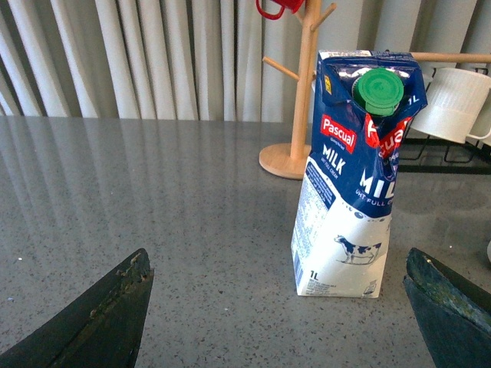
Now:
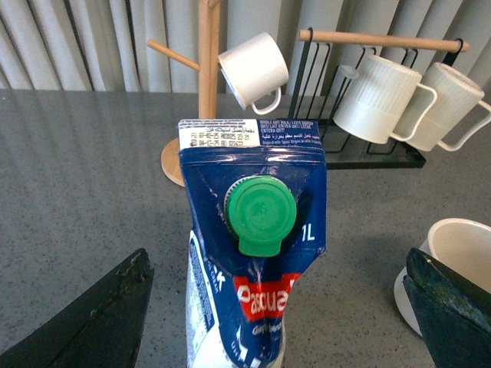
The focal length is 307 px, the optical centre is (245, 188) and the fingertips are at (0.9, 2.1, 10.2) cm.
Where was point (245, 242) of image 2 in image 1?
[369, 105]
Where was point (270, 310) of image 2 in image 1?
[388, 148]
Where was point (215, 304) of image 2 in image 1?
[335, 186]
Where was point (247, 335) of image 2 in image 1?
[372, 163]
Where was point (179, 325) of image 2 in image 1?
[284, 258]
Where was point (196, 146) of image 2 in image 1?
[332, 56]
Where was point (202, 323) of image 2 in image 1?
[322, 210]
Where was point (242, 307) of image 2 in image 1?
[370, 139]
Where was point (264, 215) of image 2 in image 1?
[382, 90]
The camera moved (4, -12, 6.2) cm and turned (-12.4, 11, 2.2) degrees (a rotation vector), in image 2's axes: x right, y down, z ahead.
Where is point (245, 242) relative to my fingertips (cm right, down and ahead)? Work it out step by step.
Match in image 1: (369, 105)
Lens distortion: small
Without the rotation = (369, 105) rotated by (12.4, -11, -2.2) degrees = (307, 31)
Parallax in y = 31 − 242 = -211 px
Pixels from centre = 31 − 188 = -157 px
Depth = (focal length × move down − pixels from centre × move ahead) / parallax = (307 × (-12) − (-157) × 6.2) / (-211) = (-3684 − (-973.4)) / (-211) = -2710.6 / (-211) = 12.8 cm
Right of the camera = (x − centre x) × depth / focal length = (245 − 245) × 12.8 / 307 = 0.0 cm
Down from the camera = (y − centre y) × depth / focal length = (242 − 188) × 12.8 / 307 = 2.3 cm
From the fingertips = (right, down, depth) − fingertips = (0.0, 2.3, 12.8) − (0.9, 2.1, 10.2) = (-0.9, 0.2, 2.6) cm
Would closing now pinch that exact spot? no
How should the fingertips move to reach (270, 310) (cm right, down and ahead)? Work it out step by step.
Match in image 1: (388, 148)
Lens distortion: small
Without the rotation = (388, 148) rotated by (12.4, -11, -2.2) degrees = (324, 78)
Parallax in y = 78 − 310 = -232 px
Pixels from centre = 78 − 188 = -110 px
Depth = (focal length × move down − pixels from centre × move ahead) / parallax = (307 × (-12) − (-110) × 6.2) / (-232) = (-3684 − (-682)) / (-232) = -3002 / (-232) = 12.9 cm
Right of the camera = (x − centre x) × depth / focal length = (270 − 245) × 12.9 / 307 = 1.1 cm
Down from the camera = (y − centre y) × depth / focal length = (310 − 188) × 12.9 / 307 = 5.1 cm
From the fingertips = (right, down, depth) − fingertips = (1.1, 5.1, 12.9) − (0.9, 2.1, 10.2) = (0.2, 3.0, 2.7) cm
Would closing now pinch that exact spot? no
